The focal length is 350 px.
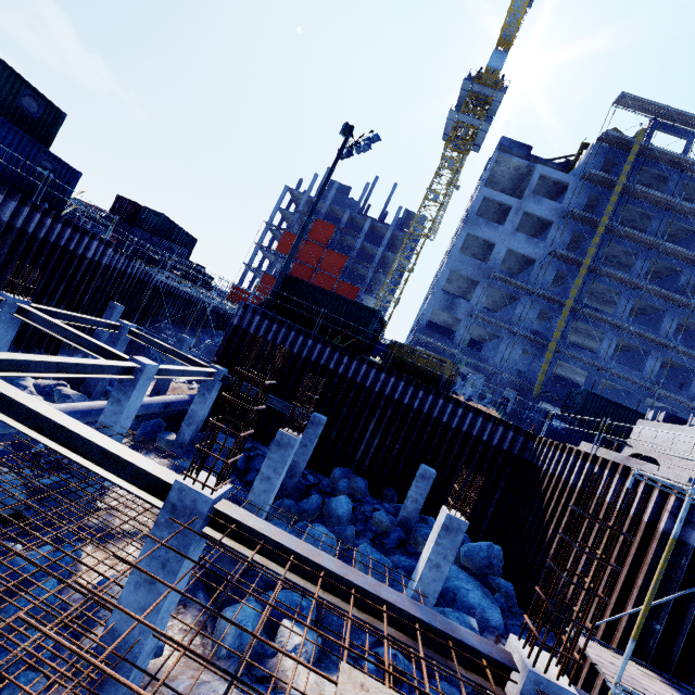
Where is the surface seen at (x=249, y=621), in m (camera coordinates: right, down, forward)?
(-2.14, 5.98, 7.58)

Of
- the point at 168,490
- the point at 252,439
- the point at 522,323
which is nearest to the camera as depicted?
the point at 168,490

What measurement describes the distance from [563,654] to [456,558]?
32.0ft

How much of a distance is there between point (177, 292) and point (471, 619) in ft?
105

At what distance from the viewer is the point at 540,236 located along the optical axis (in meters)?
36.7

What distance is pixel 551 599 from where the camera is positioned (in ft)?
14.4

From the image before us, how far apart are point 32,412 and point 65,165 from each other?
18.2 metres

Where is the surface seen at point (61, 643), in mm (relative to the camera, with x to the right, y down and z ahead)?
(-2031, 2101, 2467)

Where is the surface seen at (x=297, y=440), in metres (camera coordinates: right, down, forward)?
(-1.40, 2.57, 9.63)

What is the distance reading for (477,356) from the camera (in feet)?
105

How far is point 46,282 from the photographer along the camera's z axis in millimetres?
16484

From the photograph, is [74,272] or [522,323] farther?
[522,323]

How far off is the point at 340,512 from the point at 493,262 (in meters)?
27.9

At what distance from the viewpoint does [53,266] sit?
650 inches

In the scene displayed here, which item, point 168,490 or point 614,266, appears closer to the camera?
point 168,490

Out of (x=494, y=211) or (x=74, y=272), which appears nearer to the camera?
(x=74, y=272)

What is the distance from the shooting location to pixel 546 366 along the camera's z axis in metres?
28.7

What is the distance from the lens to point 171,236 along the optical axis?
35.4 meters

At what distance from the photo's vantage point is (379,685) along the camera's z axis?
10.2 ft

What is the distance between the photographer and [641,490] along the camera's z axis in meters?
9.48

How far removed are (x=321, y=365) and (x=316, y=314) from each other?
328cm

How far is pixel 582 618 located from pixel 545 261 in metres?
34.1

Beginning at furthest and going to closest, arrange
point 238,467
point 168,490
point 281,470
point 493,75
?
point 493,75 → point 238,467 → point 281,470 → point 168,490
